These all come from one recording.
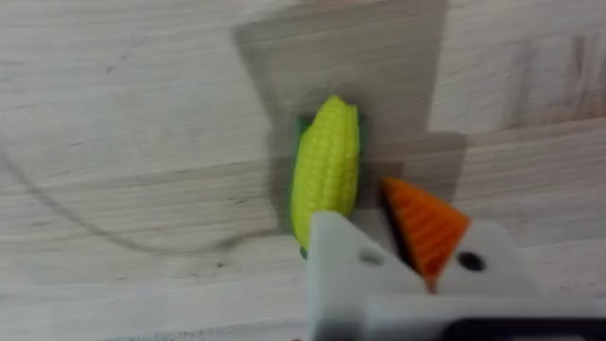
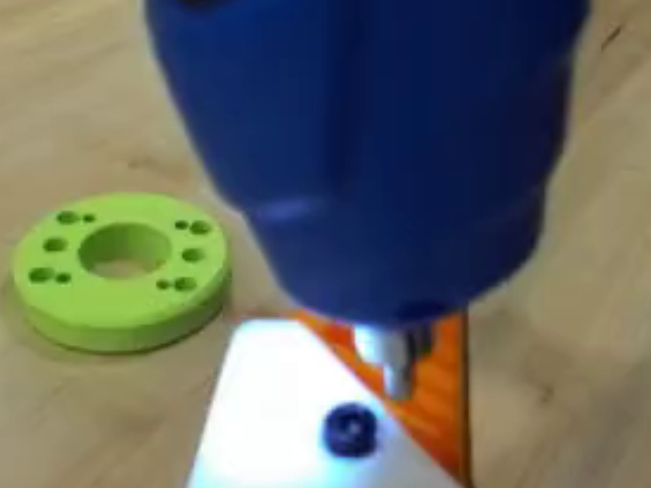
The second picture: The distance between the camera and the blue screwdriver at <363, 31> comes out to 90 mm.
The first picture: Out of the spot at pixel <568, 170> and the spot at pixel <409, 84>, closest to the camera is the spot at pixel <409, 84>.
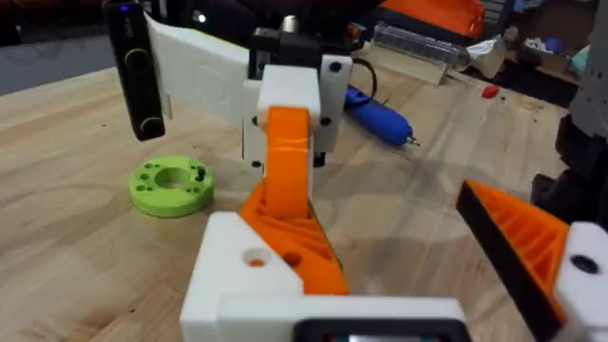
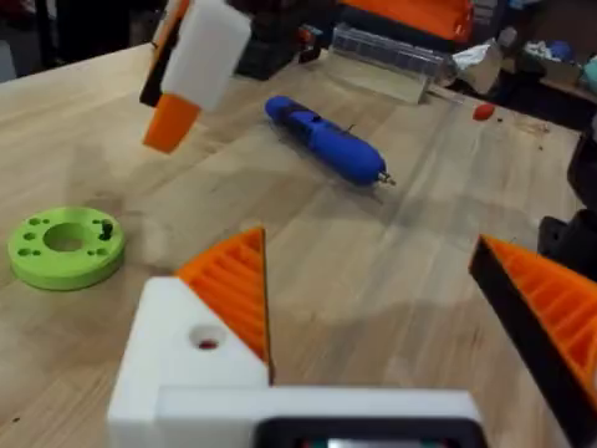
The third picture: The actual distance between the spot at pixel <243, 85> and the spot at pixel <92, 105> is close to 390 mm.
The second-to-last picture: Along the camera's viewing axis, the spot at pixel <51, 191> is 368 mm out.
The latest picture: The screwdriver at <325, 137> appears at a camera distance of 571 mm.
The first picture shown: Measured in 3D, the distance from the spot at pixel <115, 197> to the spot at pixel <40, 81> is 70 mm.
